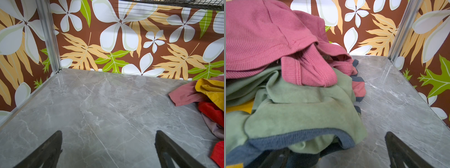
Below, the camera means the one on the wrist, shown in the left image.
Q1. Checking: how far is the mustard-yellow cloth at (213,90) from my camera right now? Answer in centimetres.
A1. 32.4

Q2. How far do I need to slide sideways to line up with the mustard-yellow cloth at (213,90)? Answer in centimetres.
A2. right: 36.5

